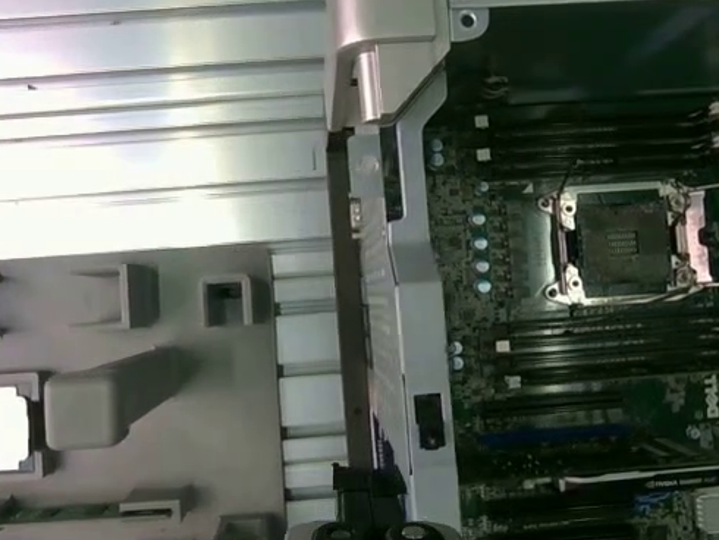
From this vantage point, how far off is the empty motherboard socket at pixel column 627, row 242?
369 mm.
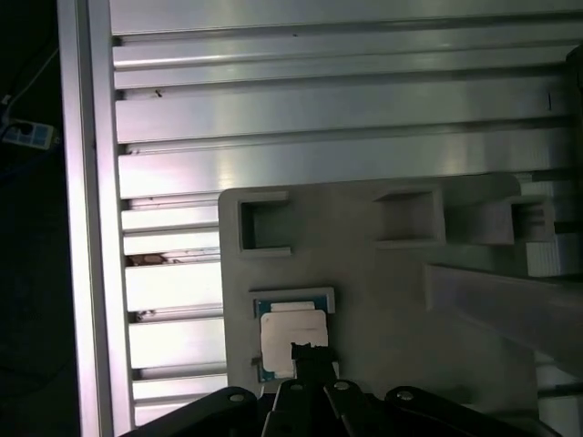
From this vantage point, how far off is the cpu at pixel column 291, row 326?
234 mm.
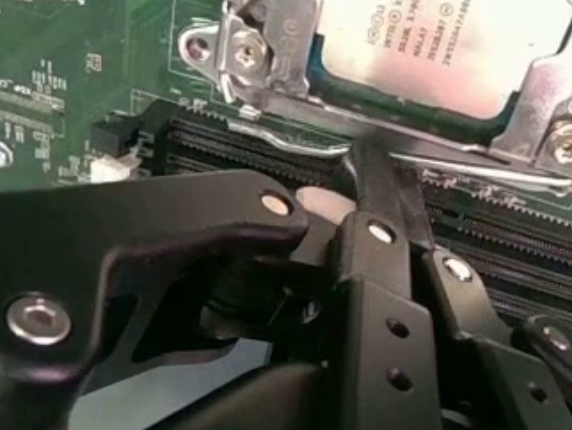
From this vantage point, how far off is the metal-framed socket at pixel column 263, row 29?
148 mm.
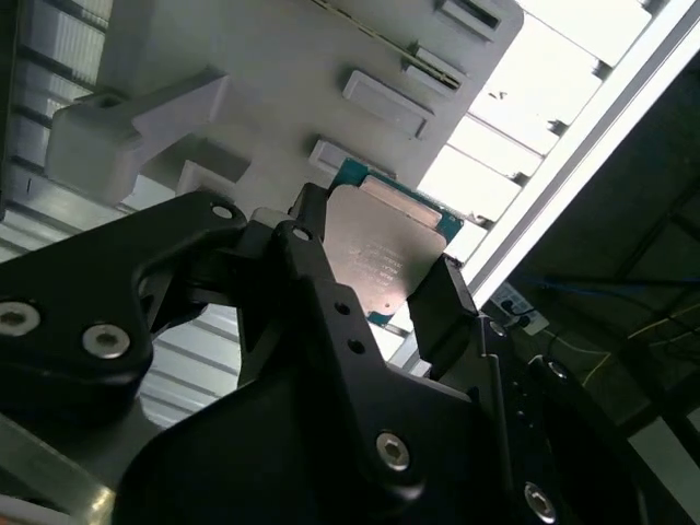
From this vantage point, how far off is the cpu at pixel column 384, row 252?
144 mm.
